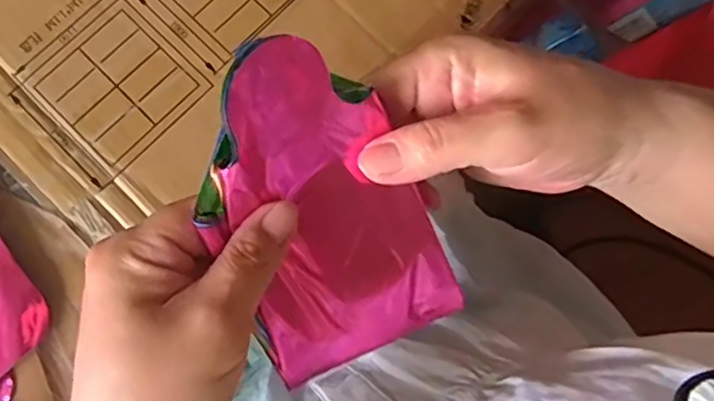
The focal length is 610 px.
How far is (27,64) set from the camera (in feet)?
0.971

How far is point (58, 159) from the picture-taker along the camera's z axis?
293mm

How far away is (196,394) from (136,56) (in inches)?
7.70

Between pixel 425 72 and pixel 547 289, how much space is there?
26.1 cm

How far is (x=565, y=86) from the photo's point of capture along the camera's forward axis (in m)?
0.245

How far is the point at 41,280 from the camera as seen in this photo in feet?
0.932

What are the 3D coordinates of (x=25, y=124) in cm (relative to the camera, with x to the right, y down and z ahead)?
(-17.5, -4.0, 29.2)

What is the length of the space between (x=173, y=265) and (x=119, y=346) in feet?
0.110

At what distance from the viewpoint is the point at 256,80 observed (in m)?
0.205

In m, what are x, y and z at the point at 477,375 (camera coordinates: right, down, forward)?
(0.057, 0.088, 0.334)

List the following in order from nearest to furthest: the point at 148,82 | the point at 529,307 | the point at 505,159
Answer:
the point at 505,159 → the point at 148,82 → the point at 529,307

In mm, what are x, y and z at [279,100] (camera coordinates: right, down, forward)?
(-28, -36, 215)

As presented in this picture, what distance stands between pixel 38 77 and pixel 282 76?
169 mm

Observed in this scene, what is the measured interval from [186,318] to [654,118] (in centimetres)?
19.4

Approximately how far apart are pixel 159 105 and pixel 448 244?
263 millimetres

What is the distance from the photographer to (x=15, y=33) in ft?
0.972

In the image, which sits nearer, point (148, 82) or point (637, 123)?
point (637, 123)

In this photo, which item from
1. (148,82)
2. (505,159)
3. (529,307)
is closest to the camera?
(505,159)

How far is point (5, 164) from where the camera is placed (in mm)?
289

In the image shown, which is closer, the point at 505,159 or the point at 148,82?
the point at 505,159

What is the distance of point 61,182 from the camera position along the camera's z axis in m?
0.292

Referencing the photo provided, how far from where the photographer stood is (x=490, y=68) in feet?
0.820

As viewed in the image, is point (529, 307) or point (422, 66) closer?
point (422, 66)
